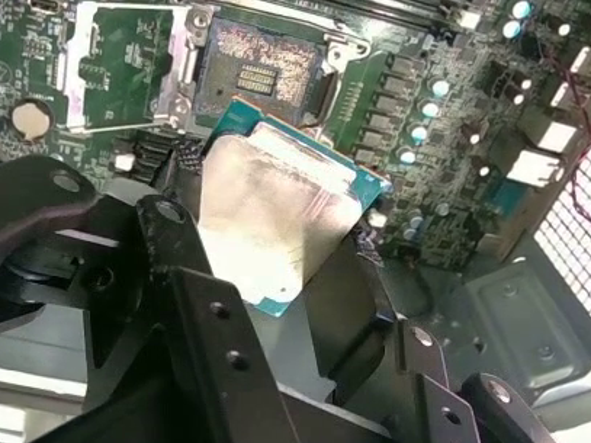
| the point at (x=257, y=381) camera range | 7.6 cm |
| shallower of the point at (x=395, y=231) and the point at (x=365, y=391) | The point at (x=365, y=391) |
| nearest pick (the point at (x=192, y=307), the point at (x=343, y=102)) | The point at (x=192, y=307) |
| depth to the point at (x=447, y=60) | 30.8 cm |
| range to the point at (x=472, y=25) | 28.0 cm |
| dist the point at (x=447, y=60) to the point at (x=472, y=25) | 2.9 cm |
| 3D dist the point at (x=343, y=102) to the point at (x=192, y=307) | 24.7 cm |
